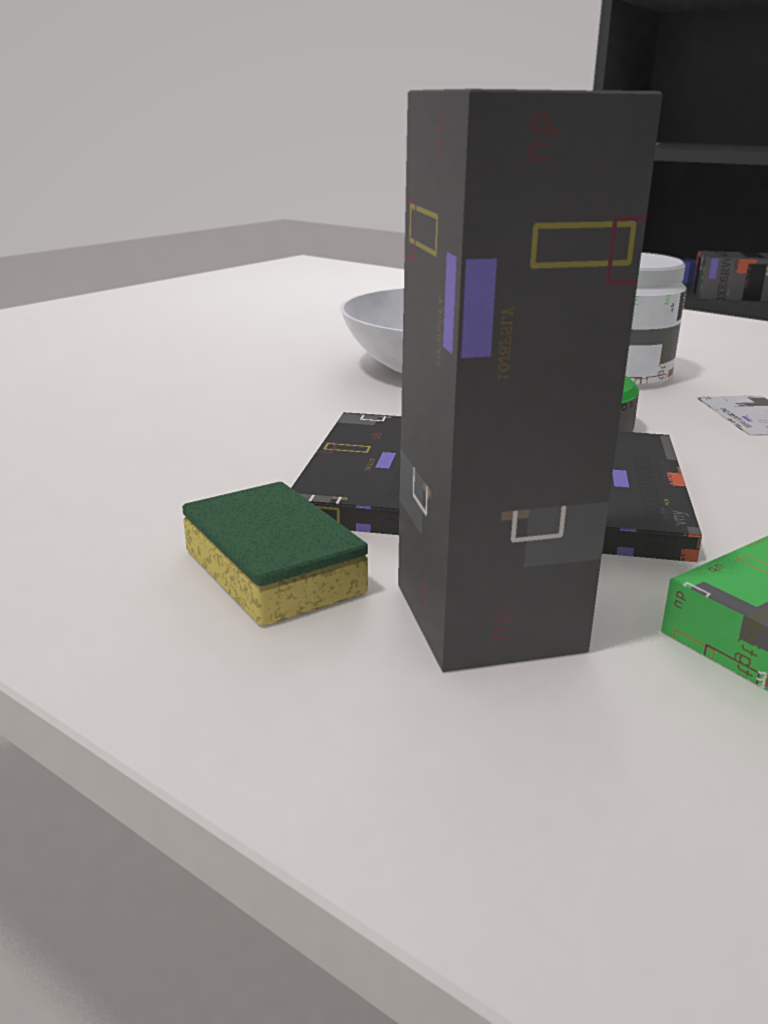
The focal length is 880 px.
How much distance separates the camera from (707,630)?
36.2cm

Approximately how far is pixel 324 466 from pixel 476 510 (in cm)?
20.0

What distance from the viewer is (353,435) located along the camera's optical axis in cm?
55.9

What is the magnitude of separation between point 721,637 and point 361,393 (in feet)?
1.294

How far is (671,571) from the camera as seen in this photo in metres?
0.433

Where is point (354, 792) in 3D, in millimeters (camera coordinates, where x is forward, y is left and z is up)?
(293, 10, -94)

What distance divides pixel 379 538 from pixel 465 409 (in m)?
0.166

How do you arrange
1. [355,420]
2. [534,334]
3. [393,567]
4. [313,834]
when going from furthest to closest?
1. [355,420]
2. [393,567]
3. [534,334]
4. [313,834]

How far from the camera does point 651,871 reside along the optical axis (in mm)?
264

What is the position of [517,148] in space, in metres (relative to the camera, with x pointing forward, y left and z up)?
(0.274, -0.042, 0.114)

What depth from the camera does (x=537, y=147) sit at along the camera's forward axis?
0.903 ft

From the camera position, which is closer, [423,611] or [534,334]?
[534,334]

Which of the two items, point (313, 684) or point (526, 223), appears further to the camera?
point (313, 684)

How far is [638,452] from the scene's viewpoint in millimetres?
538

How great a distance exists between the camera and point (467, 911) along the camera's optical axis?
25.0 cm

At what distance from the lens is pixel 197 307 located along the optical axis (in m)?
0.965

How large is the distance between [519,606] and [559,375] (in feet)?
0.310

